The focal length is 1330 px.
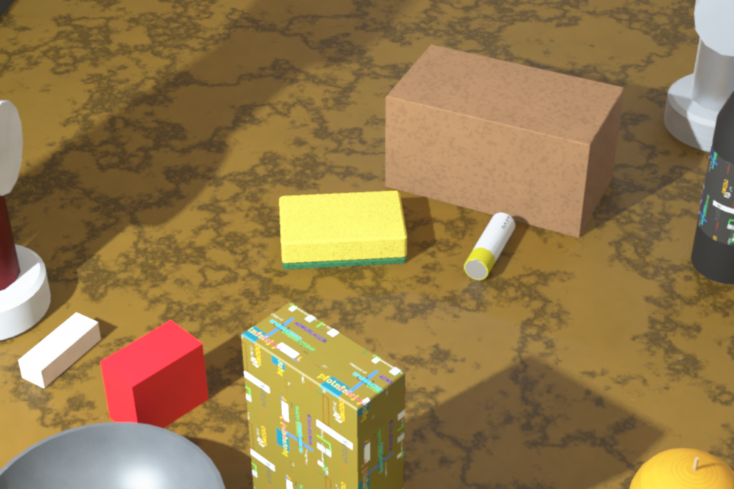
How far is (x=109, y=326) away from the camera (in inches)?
41.50

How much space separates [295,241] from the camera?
1.09m

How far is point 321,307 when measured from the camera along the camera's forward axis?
3.516 ft

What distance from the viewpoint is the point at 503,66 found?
1184 mm

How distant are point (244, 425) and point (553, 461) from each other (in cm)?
22.3

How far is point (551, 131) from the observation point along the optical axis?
109.9 cm

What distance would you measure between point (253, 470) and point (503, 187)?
1.272 feet

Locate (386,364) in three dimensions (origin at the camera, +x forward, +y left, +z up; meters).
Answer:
(0.779, -0.011, -0.070)

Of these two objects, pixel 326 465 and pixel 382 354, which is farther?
pixel 382 354

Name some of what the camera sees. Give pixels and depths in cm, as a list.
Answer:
- battery [489, 246]: 110.1 cm

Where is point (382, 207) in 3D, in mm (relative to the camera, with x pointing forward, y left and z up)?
(1130, -13, 31)

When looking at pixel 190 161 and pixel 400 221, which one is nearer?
pixel 400 221

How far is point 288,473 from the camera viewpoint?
33.13 inches

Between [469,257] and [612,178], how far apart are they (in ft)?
0.65

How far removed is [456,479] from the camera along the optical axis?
36.46 inches

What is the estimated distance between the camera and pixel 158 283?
1.10 meters

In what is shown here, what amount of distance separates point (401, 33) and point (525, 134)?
0.36 meters

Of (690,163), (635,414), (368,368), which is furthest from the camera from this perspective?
(690,163)
